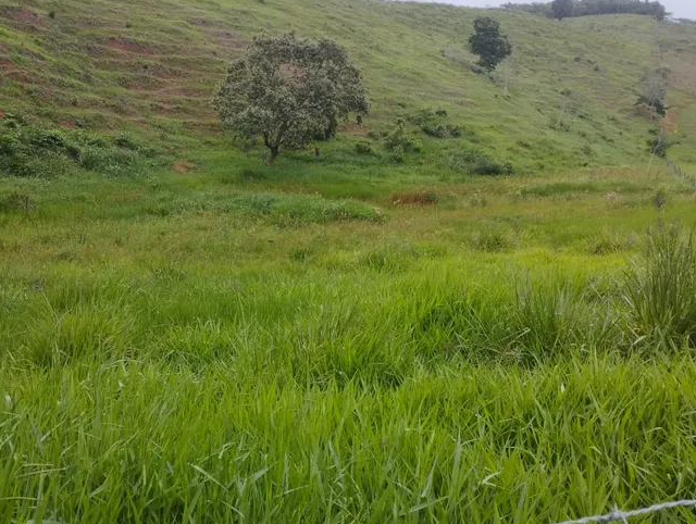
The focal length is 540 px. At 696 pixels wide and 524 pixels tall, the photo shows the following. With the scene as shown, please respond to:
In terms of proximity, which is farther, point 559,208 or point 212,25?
point 212,25

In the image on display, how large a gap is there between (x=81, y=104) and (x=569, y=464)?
31.6m

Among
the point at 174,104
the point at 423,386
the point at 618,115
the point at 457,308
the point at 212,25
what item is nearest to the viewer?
the point at 423,386

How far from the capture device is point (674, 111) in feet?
229

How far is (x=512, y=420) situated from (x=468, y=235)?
10.4 meters

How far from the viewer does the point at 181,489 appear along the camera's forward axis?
182cm

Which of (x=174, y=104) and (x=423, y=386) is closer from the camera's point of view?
(x=423, y=386)

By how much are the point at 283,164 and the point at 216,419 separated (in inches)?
1028

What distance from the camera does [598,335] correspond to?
3645 mm

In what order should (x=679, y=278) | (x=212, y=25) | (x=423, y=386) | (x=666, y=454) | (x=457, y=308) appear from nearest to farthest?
(x=666, y=454) < (x=423, y=386) < (x=679, y=278) < (x=457, y=308) < (x=212, y=25)

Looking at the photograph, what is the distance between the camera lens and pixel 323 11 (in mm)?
63005

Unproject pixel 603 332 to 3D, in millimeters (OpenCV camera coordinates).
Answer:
(1667, 460, 3655)

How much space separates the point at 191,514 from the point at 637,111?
7425 centimetres

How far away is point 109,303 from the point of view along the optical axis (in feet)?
15.9

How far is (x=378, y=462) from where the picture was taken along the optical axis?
6.69ft

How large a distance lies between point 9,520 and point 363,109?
29.2 meters

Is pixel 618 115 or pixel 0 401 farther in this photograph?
pixel 618 115

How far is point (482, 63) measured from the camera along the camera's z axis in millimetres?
63503

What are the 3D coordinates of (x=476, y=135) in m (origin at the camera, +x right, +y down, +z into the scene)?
(8.65, -8.55, 37.07)

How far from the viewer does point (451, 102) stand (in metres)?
45.6

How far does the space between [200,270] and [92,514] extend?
698 centimetres

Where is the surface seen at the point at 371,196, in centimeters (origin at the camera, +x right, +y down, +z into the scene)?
(101, -291, 2408)

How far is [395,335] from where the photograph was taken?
384cm
